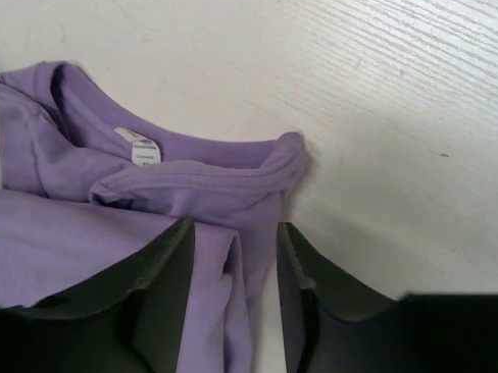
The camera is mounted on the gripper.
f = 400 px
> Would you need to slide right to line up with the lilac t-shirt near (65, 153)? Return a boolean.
false
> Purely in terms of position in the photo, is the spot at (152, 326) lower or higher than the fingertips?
lower
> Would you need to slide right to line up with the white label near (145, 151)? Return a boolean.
false
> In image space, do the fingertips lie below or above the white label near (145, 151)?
below
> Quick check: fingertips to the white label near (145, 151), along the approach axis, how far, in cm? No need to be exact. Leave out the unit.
10
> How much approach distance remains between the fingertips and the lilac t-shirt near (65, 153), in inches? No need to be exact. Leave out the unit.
4
